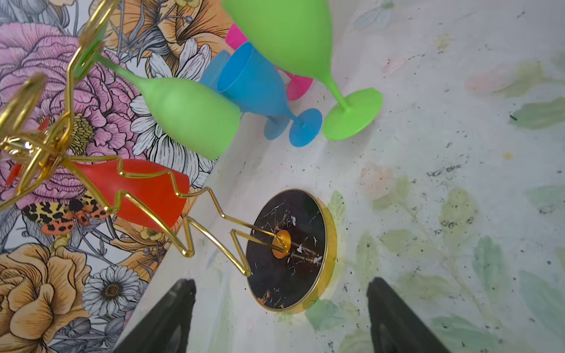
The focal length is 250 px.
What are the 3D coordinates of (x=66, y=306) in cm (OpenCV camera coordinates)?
(-50.1, 27.9, 60.3)

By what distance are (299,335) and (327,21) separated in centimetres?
32.2

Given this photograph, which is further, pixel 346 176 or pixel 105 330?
pixel 105 330

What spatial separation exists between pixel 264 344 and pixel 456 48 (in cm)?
43.2

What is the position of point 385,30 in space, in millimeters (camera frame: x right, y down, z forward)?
(173, -230, 398)

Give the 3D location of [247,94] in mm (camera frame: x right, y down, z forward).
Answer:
(-49, -109, 339)

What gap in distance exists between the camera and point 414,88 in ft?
1.065

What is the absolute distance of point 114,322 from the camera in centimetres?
67.9

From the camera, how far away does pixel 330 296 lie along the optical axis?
12.06 inches

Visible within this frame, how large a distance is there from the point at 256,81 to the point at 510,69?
0.287 m

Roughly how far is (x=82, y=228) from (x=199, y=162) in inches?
11.29

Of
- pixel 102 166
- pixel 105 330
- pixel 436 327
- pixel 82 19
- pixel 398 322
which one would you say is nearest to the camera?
pixel 398 322

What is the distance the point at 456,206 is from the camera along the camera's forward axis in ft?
0.813

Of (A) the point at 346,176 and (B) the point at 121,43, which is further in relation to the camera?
(B) the point at 121,43

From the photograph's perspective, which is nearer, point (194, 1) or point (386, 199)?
point (386, 199)

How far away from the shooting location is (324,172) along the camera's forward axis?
380 mm

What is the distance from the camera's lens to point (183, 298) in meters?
0.084

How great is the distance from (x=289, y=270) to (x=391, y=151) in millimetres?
193

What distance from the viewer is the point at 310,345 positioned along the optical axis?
0.990ft

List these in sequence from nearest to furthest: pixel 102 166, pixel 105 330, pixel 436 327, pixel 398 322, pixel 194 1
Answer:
pixel 398 322 → pixel 436 327 → pixel 102 166 → pixel 194 1 → pixel 105 330

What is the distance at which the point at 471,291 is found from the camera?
22.1 centimetres

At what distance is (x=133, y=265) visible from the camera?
2.159 ft
